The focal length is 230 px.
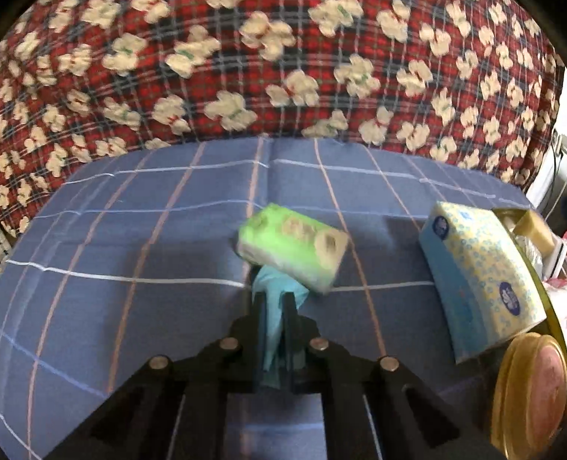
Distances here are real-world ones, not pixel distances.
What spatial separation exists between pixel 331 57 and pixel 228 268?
0.311m

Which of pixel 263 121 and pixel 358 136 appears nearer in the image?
pixel 263 121

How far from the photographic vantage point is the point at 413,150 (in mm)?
387

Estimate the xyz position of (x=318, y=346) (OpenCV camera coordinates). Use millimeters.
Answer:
(13, 42, 74)

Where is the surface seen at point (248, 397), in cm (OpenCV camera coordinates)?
(-1.9, 9.2, 9.9)

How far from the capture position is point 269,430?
3.37 inches

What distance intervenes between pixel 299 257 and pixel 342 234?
4.0 cm

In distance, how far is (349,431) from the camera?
0.122ft

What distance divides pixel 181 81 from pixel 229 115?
96mm

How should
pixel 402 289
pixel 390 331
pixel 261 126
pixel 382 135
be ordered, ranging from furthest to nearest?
pixel 382 135 > pixel 261 126 > pixel 402 289 > pixel 390 331

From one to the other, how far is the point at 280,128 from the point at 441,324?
336 mm

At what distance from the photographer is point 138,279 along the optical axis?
147mm

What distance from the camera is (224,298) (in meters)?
0.144

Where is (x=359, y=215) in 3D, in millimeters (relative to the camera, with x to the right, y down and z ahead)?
(78, -15, 225)

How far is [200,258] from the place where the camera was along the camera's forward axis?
16.7 centimetres

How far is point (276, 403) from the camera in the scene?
0.098m

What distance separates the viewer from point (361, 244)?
7.67 inches

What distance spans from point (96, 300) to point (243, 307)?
0.122 metres

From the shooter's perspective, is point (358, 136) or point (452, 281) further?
point (358, 136)

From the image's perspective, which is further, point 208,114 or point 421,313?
point 208,114

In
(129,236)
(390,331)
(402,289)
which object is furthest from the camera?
(129,236)

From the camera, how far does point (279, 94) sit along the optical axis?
0.961ft

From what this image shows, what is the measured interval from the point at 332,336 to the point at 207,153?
11.35 inches
